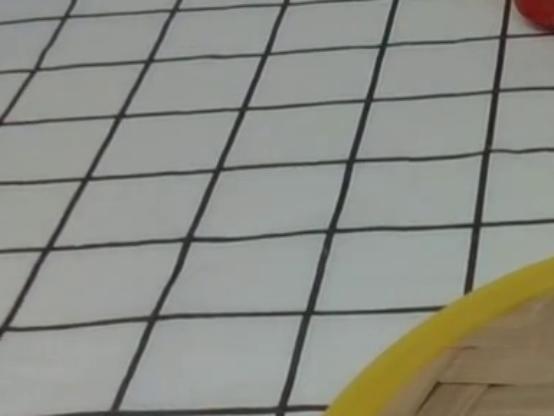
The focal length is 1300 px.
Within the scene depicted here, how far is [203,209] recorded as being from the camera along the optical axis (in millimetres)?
429

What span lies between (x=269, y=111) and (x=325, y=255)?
0.091 metres

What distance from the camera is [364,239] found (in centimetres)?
39.7

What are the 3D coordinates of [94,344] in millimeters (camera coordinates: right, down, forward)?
(-51, 39, 386)

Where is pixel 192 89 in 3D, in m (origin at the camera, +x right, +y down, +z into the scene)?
(-0.030, -0.043, 0.495)

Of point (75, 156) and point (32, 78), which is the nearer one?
point (75, 156)

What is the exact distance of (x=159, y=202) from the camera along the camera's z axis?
438 millimetres

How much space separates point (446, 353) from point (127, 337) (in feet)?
0.341

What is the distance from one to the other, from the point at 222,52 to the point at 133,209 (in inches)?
3.90

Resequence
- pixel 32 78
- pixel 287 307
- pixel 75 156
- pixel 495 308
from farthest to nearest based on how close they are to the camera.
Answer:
pixel 32 78
pixel 75 156
pixel 287 307
pixel 495 308

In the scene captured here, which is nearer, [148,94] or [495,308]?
[495,308]

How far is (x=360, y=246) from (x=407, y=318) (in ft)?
0.128

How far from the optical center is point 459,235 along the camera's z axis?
0.387 m

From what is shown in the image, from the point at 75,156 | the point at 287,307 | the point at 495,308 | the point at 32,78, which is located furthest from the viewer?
the point at 32,78

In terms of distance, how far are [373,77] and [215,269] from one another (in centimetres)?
11.2

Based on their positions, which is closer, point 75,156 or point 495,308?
point 495,308

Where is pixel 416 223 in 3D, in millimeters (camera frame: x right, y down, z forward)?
(42, 5, 398)

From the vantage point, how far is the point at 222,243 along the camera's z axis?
0.413m

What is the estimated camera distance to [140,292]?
402mm

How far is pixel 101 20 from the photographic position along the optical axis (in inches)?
21.84

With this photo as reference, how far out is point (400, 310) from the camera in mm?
367

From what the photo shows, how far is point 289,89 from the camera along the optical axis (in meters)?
0.480

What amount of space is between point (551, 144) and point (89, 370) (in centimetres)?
15.8
